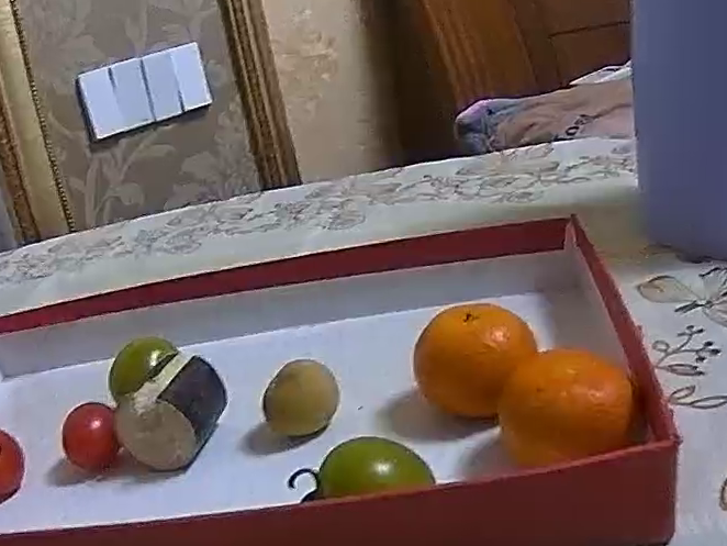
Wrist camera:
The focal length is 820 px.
Were the wrist camera rolled upside down about its lens axis, would the red tomato at column 91, row 442 show up to the right or left of the stray green fruit at column 299, row 402?

right

An instruction says 'move ___ from the stray green fruit at column 299, row 402 to reach the red tomato at column 91, row 442' in the camera's view. Which word would make it wrong, right or left?

right

Seen through the front of a slide of this image, which side holds the red-rimmed white tray at column 220, row 526, right or left?

left

